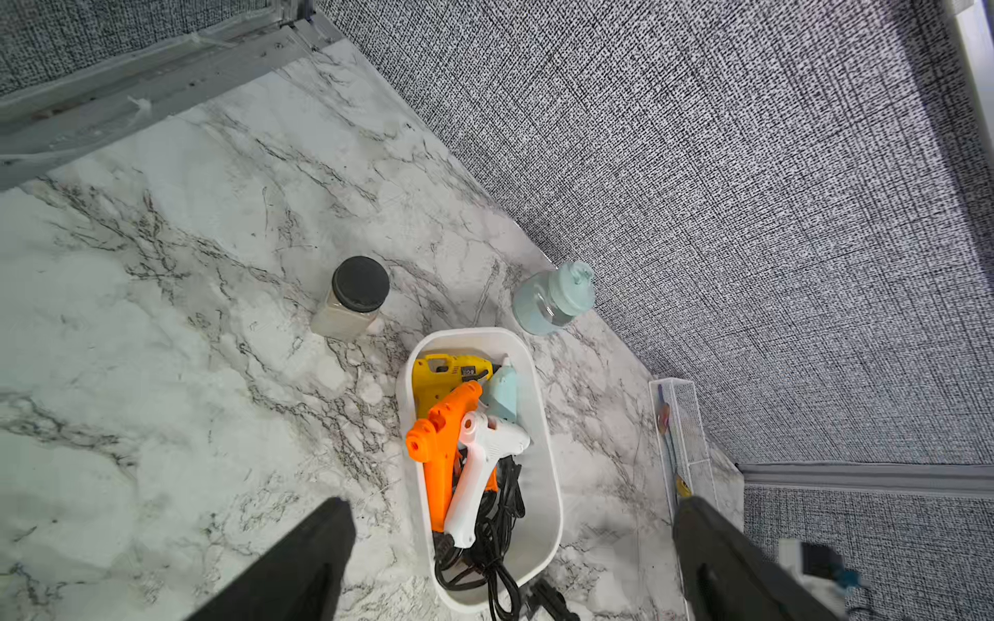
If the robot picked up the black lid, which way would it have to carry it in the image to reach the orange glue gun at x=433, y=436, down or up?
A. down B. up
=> A. down
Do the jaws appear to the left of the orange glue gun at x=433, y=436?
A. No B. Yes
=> A. No
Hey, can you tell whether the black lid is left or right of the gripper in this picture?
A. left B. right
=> A. left
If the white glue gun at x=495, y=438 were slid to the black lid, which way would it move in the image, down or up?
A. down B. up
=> B. up
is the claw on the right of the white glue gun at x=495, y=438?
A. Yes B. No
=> A. Yes
